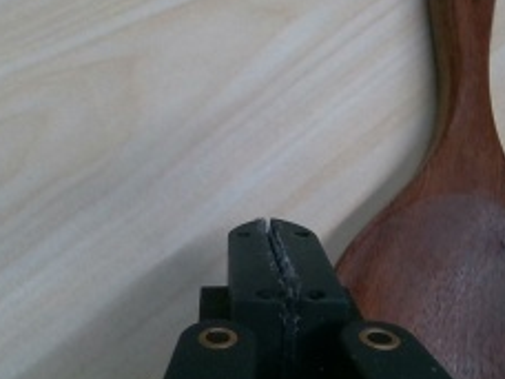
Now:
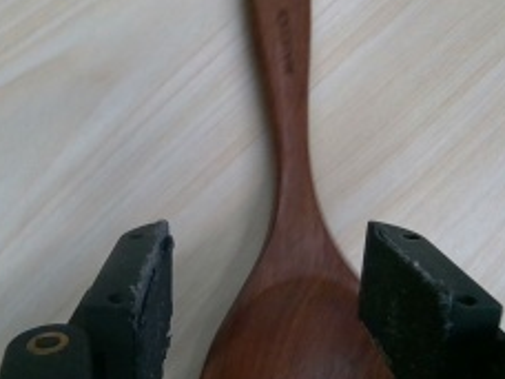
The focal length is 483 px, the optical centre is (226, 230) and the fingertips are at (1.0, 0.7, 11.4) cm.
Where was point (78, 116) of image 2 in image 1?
[255, 43]
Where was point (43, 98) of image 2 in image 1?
[217, 23]
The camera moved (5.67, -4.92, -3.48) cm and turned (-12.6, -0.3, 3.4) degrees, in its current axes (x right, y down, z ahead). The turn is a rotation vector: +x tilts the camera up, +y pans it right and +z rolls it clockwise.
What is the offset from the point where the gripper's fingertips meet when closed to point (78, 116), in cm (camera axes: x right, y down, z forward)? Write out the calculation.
Same point in image 1: (255, 43)
Lens distortion: small
Without the rotation = (255, 43) rotated by (12.6, 0.3, -3.4) degrees = (245, -95)
Disparity in y = -95 − 116 = -211 px
Pixels from centre = -95 − 230 = -325 px
Depth = (focal length × move down − pixels from centre × move ahead) ÷ disparity = (483 × (-4.92) − (-325) × (-3.48)) ÷ (-211) = (-2376.36 − 1131) ÷ (-211) = -3507.36 ÷ (-211) = 16.6 cm
Right of the camera = (x − centre x) × depth ÷ focal length = (78 − 226) × 16.6 ÷ 483 = -5.1 cm
Down from the camera = (y − centre y) × depth ÷ focal length = (116 − 230) × 16.6 ÷ 483 = -3.9 cm
Offset = (right, down, depth) − fingertips = (-5.1, -3.9, 16.6) − (1.0, 0.7, 11.4) = (-6.1, -4.6, 5.2) cm
Between the fingers? no
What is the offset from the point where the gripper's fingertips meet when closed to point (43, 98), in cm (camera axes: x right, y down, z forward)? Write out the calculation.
Same point in image 1: (217, 23)
Lens distortion: small
Without the rotation = (217, 23) rotated by (12.6, 0.3, -3.4) degrees = (201, -117)
Disparity in y = -117 − 98 = -215 px
Pixels from centre = -117 − 230 = -347 px
Depth = (focal length × move down − pixels from centre × move ahead) ÷ disparity = (483 × (-4.92) − (-347) × (-3.48)) ÷ (-215) = (-2376.36 − 1207.56) ÷ (-215) = -3583.92 ÷ (-215) = 16.7 cm
Right of the camera = (x − centre x) × depth ÷ focal length = (43 − 226) × 16.7 ÷ 483 = -6.3 cm
Down from the camera = (y − centre y) × depth ÷ focal length = (98 − 230) × 16.7 ÷ 483 = -4.6 cm
Offset = (right, down, depth) − fingertips = (-6.3, -4.6, 16.7) − (1.0, 0.7, 11.4) = (-7.3, -5.3, 5.3) cm
Between the fingers? no
